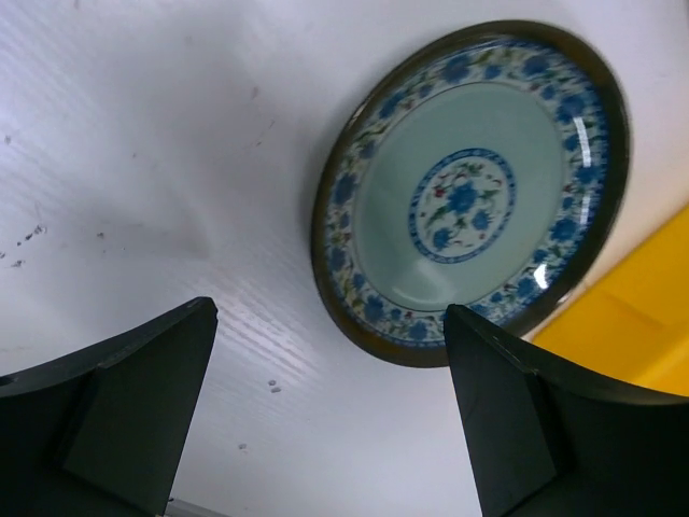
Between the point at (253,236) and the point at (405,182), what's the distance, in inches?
2.5

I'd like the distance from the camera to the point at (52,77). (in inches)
4.9

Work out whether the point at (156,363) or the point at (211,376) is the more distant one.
point at (211,376)

